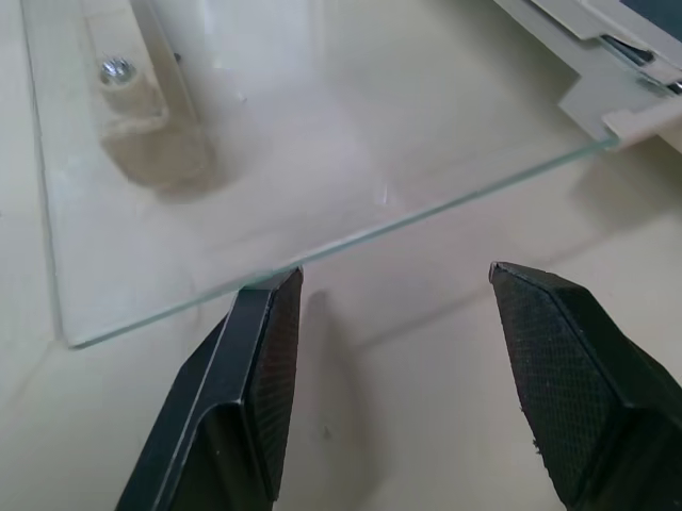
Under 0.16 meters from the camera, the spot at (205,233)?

yep

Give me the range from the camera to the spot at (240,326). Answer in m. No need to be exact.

Somewhere near 0.07 meters.

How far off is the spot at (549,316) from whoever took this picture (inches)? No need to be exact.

3 inches, roughly.

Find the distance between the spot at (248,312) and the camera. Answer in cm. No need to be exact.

Estimated at 7 centimeters.

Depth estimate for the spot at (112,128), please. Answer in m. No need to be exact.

Close to 0.11 meters.

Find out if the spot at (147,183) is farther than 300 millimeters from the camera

nope

